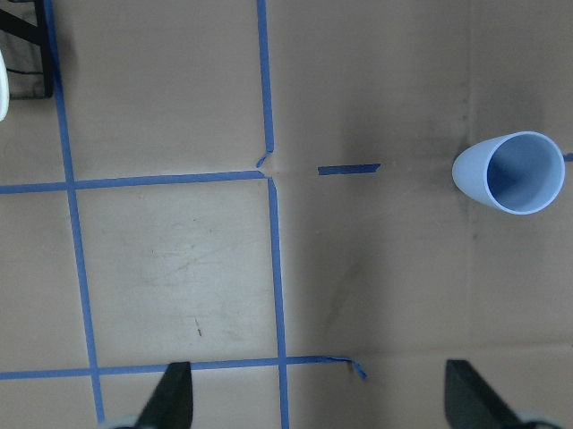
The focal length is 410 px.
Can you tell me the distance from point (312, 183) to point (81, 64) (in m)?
0.30

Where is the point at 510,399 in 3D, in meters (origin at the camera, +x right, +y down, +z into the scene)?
(0.289, 0.244, 0.542)

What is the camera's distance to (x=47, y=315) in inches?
20.42

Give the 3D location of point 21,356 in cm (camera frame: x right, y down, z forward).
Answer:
(-34.3, 18.2, 52.6)

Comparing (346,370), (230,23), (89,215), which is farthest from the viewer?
(346,370)

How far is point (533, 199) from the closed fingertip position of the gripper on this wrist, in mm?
354

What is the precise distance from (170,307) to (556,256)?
485 mm

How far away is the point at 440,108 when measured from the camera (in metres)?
0.49

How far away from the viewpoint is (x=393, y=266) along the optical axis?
0.51 meters

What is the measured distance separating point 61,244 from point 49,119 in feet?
0.49

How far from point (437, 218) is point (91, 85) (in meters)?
0.44

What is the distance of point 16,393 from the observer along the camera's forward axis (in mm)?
534

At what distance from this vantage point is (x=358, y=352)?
1.739ft

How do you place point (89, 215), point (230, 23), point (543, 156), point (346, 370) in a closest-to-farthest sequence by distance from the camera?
point (543, 156) < point (230, 23) < point (89, 215) < point (346, 370)

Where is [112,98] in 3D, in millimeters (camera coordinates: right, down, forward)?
(-207, -134, 480)

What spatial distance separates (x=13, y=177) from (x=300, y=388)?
0.44 meters

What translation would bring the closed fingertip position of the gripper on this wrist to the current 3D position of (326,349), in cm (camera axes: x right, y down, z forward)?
(3.4, 11.5, 36.9)

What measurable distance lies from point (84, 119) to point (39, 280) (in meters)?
0.21

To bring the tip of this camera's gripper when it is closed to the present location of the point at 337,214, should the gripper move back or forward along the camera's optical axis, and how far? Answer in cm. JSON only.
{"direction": "forward", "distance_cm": 34.3}

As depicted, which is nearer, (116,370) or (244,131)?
(244,131)

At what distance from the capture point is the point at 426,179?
49.8 centimetres

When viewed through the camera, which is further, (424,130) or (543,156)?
(424,130)

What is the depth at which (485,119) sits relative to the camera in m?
0.49

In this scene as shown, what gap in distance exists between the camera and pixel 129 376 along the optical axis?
0.53 meters

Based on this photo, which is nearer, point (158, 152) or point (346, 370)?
point (158, 152)

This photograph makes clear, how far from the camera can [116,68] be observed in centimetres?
47.5

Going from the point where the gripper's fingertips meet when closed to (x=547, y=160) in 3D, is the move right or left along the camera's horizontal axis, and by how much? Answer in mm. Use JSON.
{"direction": "right", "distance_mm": 242}
